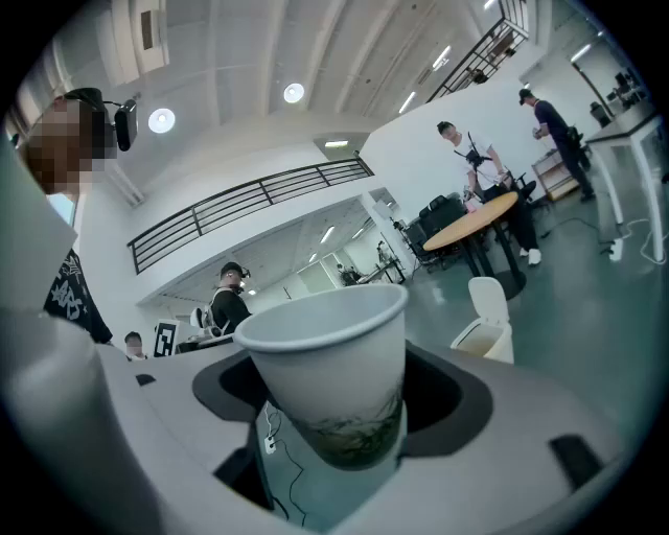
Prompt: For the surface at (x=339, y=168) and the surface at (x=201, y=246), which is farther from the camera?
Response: In terms of distance to the camera, between the surface at (x=339, y=168) and the surface at (x=201, y=246) the larger belongs to the surface at (x=339, y=168).

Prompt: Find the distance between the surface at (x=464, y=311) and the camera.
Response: The distance between the lens and the surface at (x=464, y=311) is 1.22 m.

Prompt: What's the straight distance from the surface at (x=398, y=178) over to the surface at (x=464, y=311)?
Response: The distance from the surface at (x=398, y=178) to the surface at (x=464, y=311) is 3.43 m.

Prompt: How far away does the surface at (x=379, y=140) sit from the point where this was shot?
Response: Seen from the camera, the surface at (x=379, y=140) lies at a depth of 3.22 m.

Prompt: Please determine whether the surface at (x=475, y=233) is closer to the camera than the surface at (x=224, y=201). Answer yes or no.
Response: yes

